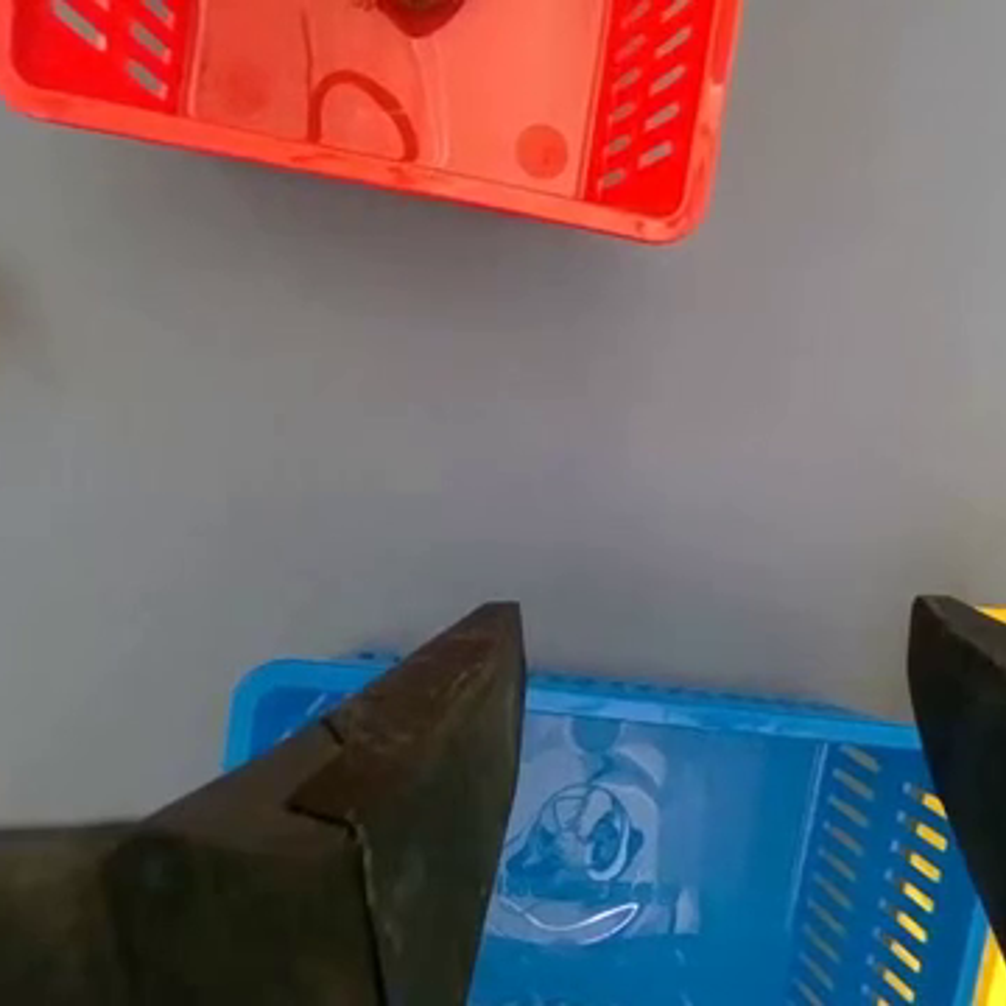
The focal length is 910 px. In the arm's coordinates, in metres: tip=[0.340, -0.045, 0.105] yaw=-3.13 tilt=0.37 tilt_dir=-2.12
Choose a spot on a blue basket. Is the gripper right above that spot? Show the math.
Blue basket: pixel (607, 797)
Going straight down, the gripper lands at: (579, 551)
Offset right in the image ≈ 0.007 m
Offset up in the image ≈ -0.061 m
Image right, in the arm's axes = (cos(yaw), sin(yaw)) = (cos(-3.13), sin(-3.13)) = (-1.000, -0.012)
Image up, in the arm's axes = (-sin(yaw), cos(yaw)) = (0.012, -1.000)
Move = offset right × image right + offset up × image up = 0.007 × (-1.000, -0.012) + (-0.061) × (0.012, -1.000) = (-0.008, 0.061) m
New position = tip + move = (0.340, -0.045) + (-0.008, 0.061) = (0.332, 0.016) m
Length of the move = √((-0.008)² + 0.061²) = 0.062 m
Lined up (within 0.02 m)? 0.062 ≥ 0.02, so no
